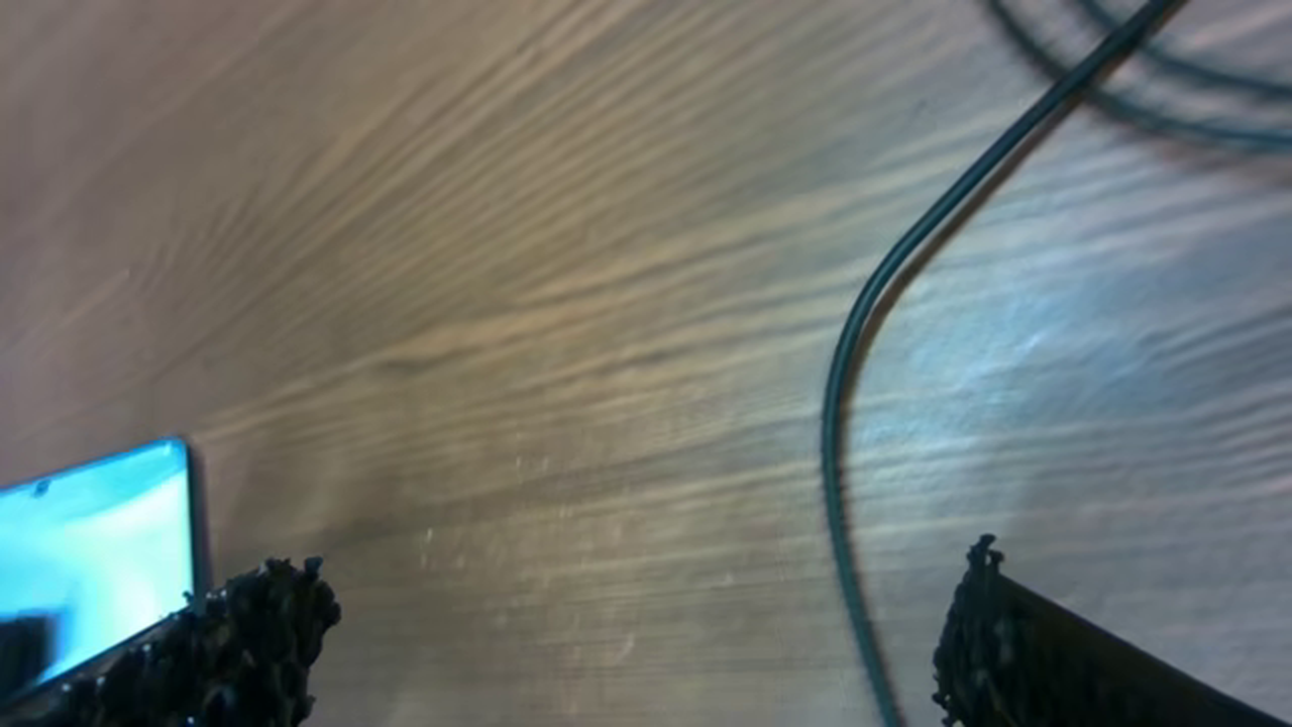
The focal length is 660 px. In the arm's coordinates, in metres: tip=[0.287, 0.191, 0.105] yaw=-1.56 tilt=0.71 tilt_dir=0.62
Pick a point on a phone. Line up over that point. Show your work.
Phone: pixel (101, 524)
Spot straight below the gripper: (810, 522)
Offset right in the image ≈ -0.386 m
Offset up in the image ≈ -0.021 m
Image right, in the arm's axes = (cos(yaw), sin(yaw)) = (cos(-1.56), sin(-1.56)) = (0.011, -1.000)
Image up, in the arm's axes = (-sin(yaw), cos(yaw)) = (1.000, 0.011)
Move = offset right * image right + offset up * image up = -0.386 * (0.011, -1.000) + (-0.021) * (1.000, 0.011) = (-0.025, 0.386) m
Goal = tip + move = (0.287, 0.191) + (-0.025, 0.386) = (0.262, 0.577) m
Length of the move = sqrt((-0.025)^2 + 0.386^2) = 0.387 m
Lined up before moving (within 0.02 m)? 0.387 >= 0.02, so no
